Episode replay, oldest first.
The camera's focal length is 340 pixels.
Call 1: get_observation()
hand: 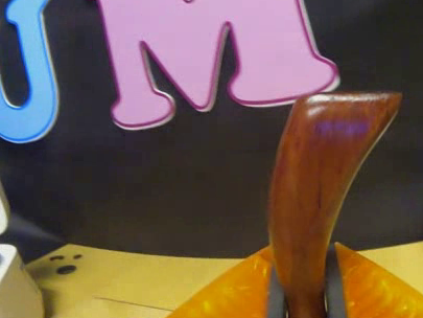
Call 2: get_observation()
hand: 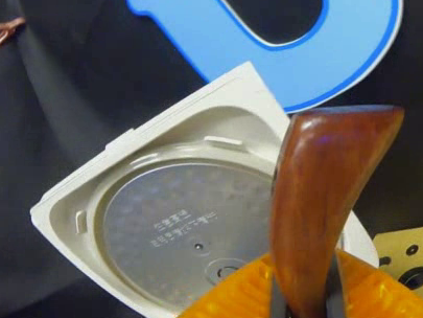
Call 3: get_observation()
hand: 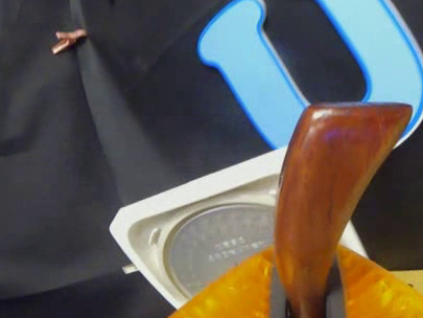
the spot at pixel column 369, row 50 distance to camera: 324 millimetres
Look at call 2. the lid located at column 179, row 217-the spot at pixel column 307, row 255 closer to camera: the spot at pixel column 307, row 255
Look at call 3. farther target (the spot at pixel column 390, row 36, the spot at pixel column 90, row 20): the spot at pixel column 90, row 20
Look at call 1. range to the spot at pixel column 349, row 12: 370 millimetres
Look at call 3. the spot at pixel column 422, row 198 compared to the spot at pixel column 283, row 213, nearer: the spot at pixel column 283, row 213
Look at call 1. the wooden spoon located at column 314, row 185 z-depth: 84 millimetres
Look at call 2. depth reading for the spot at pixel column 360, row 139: 76 millimetres
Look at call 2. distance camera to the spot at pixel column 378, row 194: 435 millimetres
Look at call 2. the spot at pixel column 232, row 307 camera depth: 103 millimetres
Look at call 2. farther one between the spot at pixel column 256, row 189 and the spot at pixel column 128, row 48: the spot at pixel column 128, row 48
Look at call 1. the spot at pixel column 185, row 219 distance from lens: 630 millimetres
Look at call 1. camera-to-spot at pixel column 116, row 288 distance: 631 millimetres
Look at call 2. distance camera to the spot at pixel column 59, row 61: 655 millimetres
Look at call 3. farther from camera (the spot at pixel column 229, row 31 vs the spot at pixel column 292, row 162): the spot at pixel column 229, row 31
